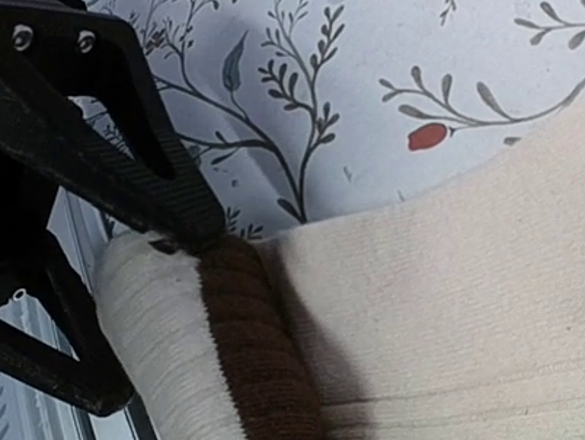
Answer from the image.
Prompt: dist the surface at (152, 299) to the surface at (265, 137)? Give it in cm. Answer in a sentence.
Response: My estimate is 7.4 centimeters.

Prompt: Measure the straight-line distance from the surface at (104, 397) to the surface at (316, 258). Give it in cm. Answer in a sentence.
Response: They're about 6.7 centimeters apart.

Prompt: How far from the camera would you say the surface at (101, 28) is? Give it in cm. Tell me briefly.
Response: Roughly 11.8 centimeters.

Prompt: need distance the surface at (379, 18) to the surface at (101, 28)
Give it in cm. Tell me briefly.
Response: Straight line: 8.1 centimeters.

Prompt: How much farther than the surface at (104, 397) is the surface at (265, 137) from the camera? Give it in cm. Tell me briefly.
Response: About 3.3 centimeters.

